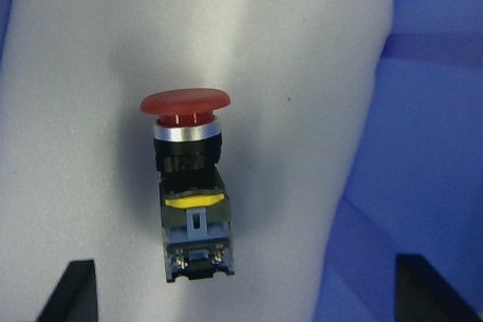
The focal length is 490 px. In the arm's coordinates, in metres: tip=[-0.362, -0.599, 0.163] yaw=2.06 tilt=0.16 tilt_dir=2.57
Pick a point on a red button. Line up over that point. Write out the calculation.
Red button: pixel (179, 107)
Where the gripper would land: (218, 223)
Gap right in the picture ≈ -0.016 m
Gap up in the picture ≈ 0.049 m
Picture right, in the arm's axes = (cos(yaw), sin(yaw)) = (cos(2.06), sin(2.06)) = (-0.470, 0.883)
Picture up, in the arm's axes = (-sin(yaw), cos(yaw)) = (-0.883, -0.470)
Move = gap right · picture right + gap up · picture up = -0.016 · (-0.470, 0.883) + 0.049 · (-0.883, -0.470) = (-0.036, -0.037) m
New position = tip + move = (-0.362, -0.599) + (-0.036, -0.037) = (-0.398, -0.636) m
Distance to move = √((-0.036)² + (-0.037)²) = 0.052 m
Lined up before the move (within 0.02 m)? 0.052 ≥ 0.02, so no
